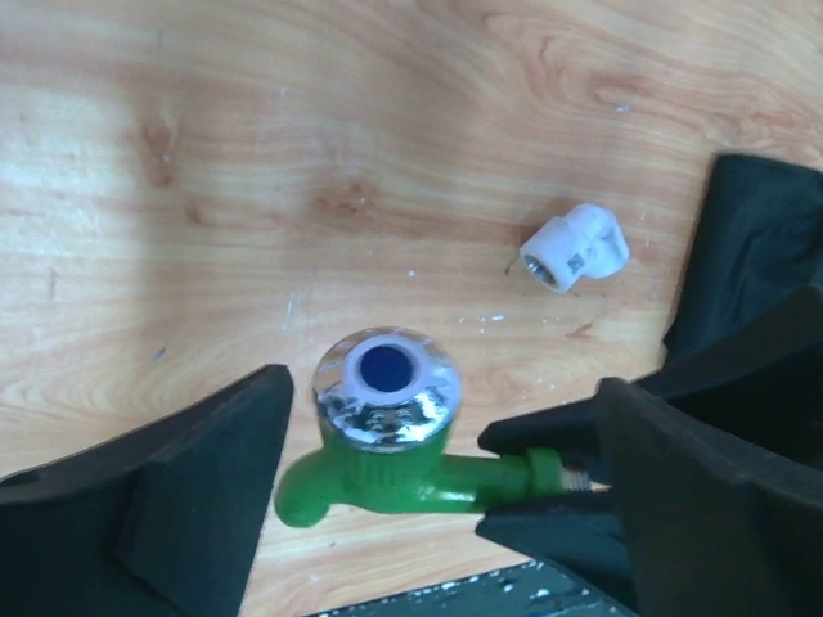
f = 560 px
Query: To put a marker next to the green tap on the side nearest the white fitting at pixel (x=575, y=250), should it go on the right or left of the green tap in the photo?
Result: right
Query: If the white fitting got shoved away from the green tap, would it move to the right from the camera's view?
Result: yes
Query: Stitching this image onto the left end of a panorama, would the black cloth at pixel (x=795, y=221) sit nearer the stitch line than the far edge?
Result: yes
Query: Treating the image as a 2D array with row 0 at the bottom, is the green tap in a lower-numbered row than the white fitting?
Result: yes
